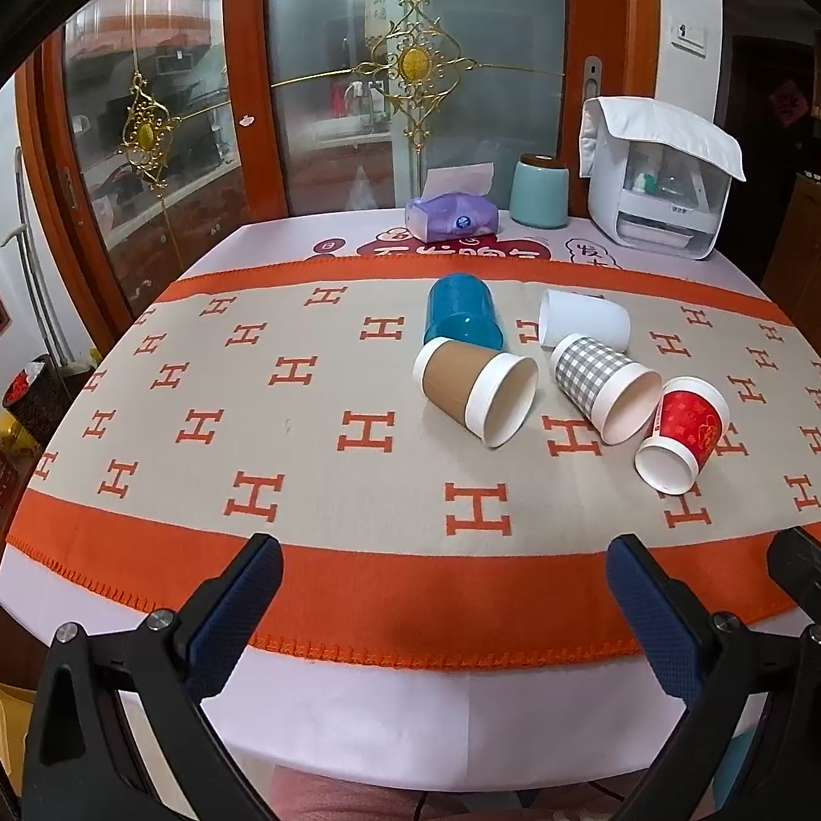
Q1. With the gripper fingers opening to 4 centimeters, is the brown paper cup at (x=486, y=389) narrow enough to fit between them?
A1. No

Q2. From the brown paper cup at (x=486, y=389) to the blue plastic cup at (x=461, y=309): what is the 3D move in camera-relative left/right, up/down and forward/back? In cm, please. Positive means right and down and forward.
A2. (-1.3, -8.0, +6.8)

